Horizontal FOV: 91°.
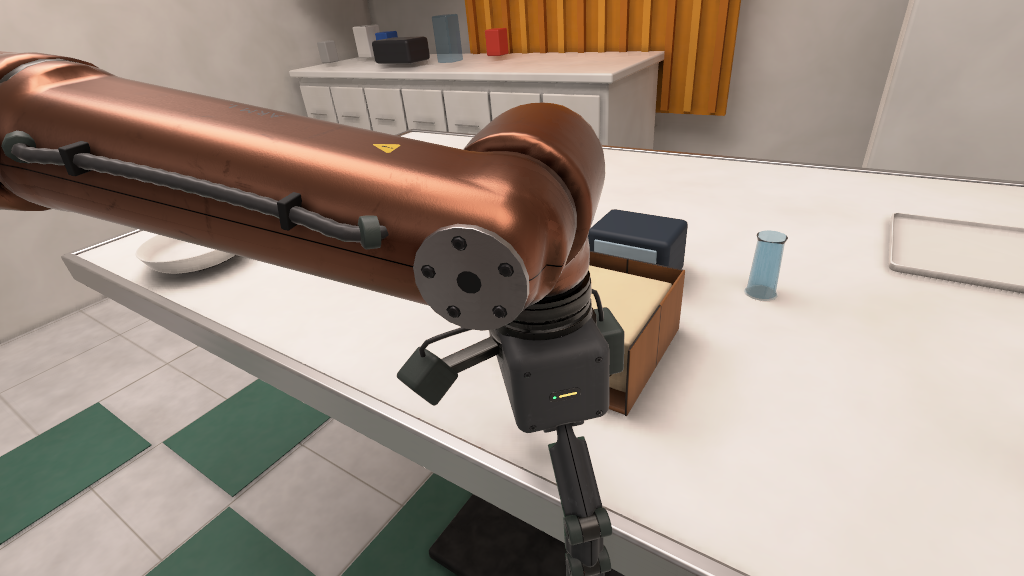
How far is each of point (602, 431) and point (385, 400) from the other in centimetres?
23.9

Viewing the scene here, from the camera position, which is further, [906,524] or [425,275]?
[906,524]

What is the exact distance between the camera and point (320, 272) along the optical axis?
8.48 inches

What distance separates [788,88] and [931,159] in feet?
3.066

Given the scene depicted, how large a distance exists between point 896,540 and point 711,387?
19.3 centimetres

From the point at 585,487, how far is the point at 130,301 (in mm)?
886

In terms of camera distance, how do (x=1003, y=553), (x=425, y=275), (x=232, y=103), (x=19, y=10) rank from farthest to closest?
(x=19, y=10) → (x=1003, y=553) → (x=232, y=103) → (x=425, y=275)

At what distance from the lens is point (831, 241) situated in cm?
79.0

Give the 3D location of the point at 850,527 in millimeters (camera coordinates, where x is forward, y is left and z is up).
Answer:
(392, -264, -187)

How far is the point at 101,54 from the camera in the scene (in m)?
2.412

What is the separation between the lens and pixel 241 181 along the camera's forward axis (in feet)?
0.660

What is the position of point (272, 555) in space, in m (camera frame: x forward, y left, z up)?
(1.316, 0.628, -0.701)

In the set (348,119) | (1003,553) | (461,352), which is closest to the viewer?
(461,352)

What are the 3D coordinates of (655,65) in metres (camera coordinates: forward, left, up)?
(2.512, -0.718, 1.113)

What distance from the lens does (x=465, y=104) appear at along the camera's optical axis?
2529 mm

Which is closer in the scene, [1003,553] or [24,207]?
[24,207]

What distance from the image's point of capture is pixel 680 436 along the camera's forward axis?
0.482 metres

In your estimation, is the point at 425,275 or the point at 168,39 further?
the point at 168,39

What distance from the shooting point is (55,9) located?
88.35 inches

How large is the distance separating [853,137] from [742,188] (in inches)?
74.04

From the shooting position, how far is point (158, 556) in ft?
4.422

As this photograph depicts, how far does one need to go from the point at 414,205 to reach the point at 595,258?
0.474 meters

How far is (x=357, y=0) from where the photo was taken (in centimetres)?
350.6
